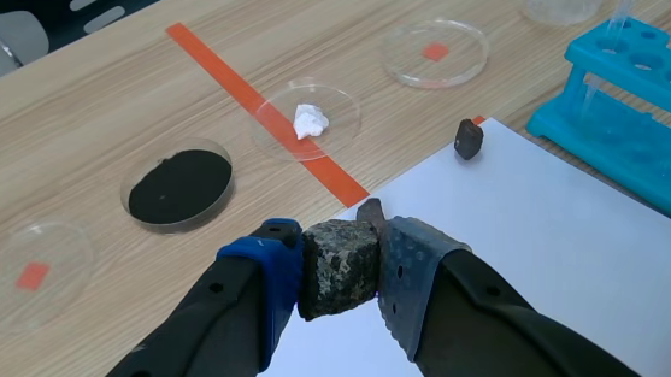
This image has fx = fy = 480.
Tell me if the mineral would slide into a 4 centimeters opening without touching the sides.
yes
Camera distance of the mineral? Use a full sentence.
From where the picture was taken, the mineral is about 13.8 centimeters away.
